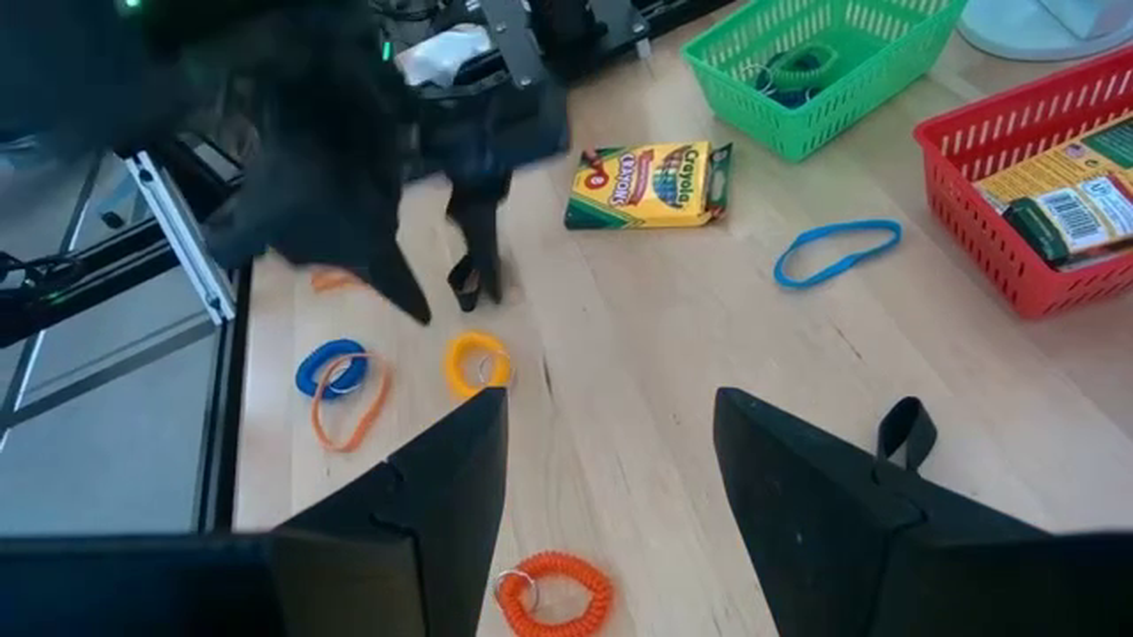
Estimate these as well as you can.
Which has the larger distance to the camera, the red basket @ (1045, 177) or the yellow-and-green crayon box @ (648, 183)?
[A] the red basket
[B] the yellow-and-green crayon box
[B] the yellow-and-green crayon box
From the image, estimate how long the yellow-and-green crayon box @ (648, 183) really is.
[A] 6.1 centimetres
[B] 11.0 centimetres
[B] 11.0 centimetres
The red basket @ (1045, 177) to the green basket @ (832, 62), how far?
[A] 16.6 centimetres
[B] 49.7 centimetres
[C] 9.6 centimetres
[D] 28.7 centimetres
[A] 16.6 centimetres
